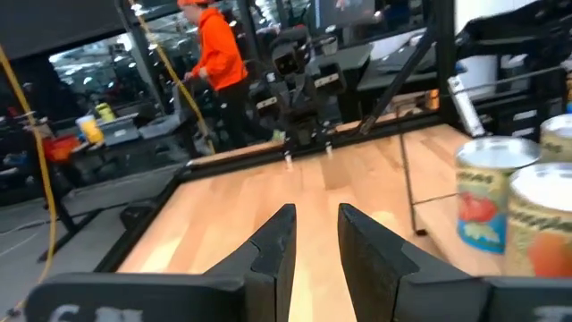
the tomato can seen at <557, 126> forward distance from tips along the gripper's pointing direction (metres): 0.15
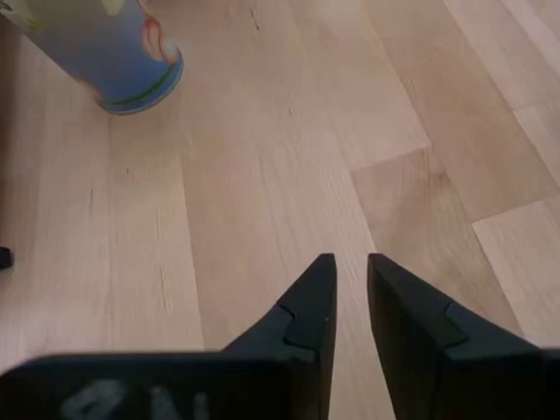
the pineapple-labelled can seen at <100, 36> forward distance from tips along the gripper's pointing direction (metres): 0.13
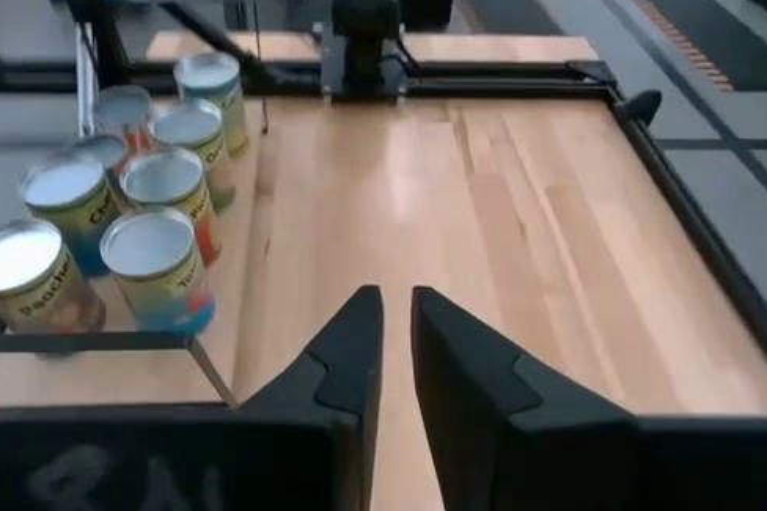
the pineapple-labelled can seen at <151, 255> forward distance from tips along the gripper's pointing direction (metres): 0.24
